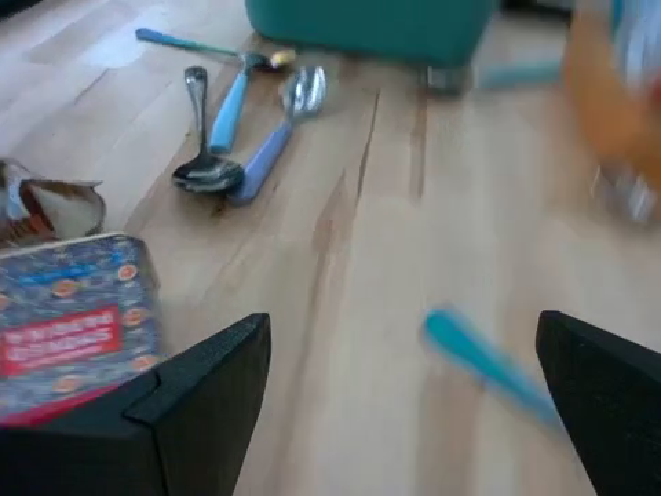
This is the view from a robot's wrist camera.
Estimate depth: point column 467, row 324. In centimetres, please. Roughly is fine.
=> Point column 467, row 324 appears at a camera distance of 24 cm.
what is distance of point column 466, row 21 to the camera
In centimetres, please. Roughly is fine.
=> Looking through the camera, point column 466, row 21 is about 41 cm away.
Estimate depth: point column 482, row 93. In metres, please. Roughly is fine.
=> Measured from the camera, point column 482, row 93 is 0.43 m away.
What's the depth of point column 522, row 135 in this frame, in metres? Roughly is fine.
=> The camera is separated from point column 522, row 135 by 0.38 m.
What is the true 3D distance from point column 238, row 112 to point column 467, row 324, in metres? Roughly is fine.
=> As the crow flies, point column 238, row 112 to point column 467, row 324 is 0.24 m.
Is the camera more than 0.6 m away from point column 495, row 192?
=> no
